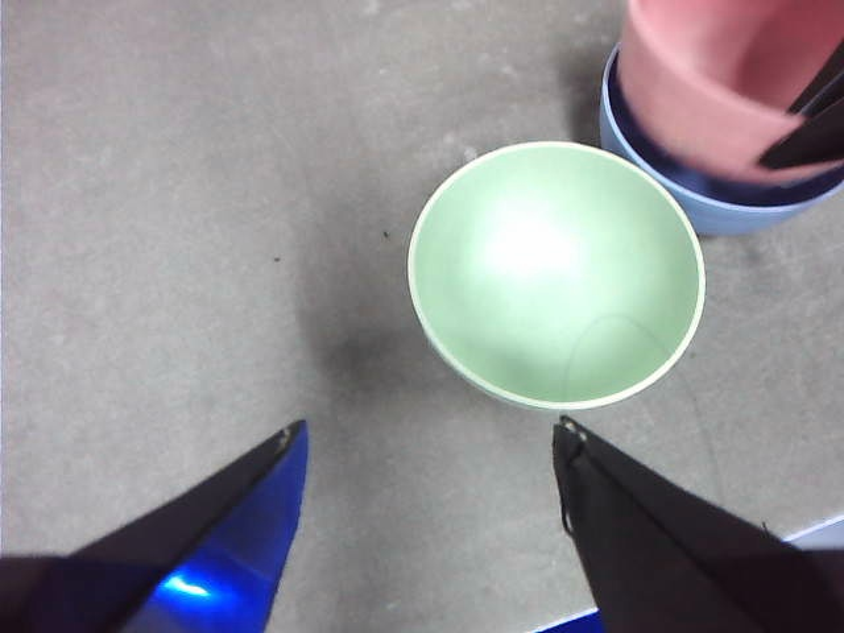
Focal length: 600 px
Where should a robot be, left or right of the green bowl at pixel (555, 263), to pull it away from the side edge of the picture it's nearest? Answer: left
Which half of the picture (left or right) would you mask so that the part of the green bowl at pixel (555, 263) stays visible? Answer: left
